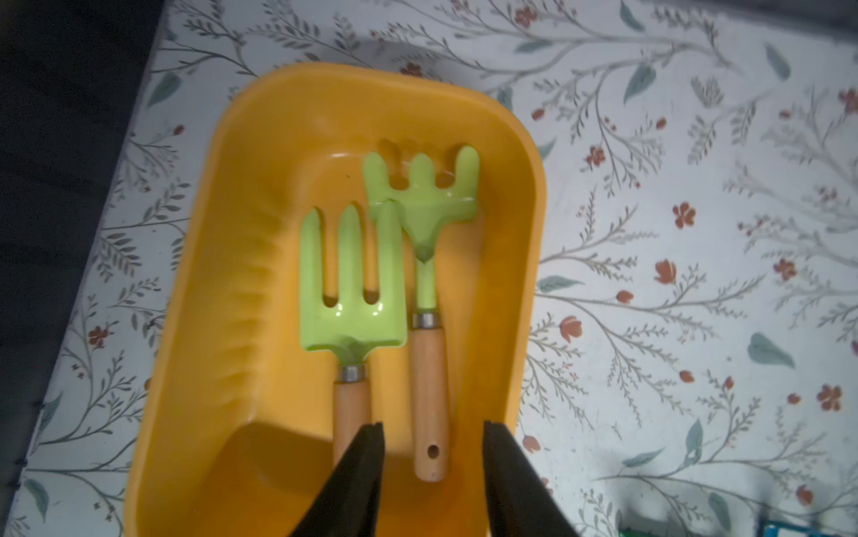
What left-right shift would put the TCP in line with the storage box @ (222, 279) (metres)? left by 0.112
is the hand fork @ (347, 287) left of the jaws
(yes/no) yes
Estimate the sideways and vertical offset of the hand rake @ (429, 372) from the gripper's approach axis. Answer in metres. right by 0.001; down by 0.047
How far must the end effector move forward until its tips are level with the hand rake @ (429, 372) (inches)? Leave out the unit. 2.9
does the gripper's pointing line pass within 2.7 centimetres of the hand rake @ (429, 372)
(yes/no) no
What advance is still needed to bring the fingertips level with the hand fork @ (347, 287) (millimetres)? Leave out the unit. 109
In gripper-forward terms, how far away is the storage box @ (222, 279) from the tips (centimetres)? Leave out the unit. 8.2
